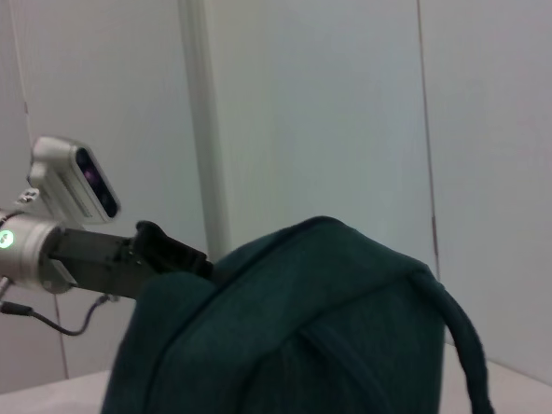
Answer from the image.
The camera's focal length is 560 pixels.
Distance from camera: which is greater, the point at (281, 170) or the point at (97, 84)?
point at (97, 84)
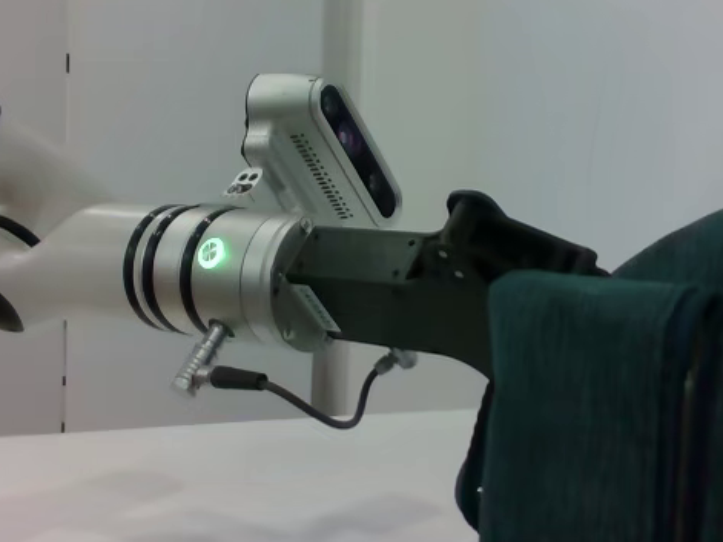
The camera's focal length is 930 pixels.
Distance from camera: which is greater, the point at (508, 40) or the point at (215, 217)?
point at (508, 40)
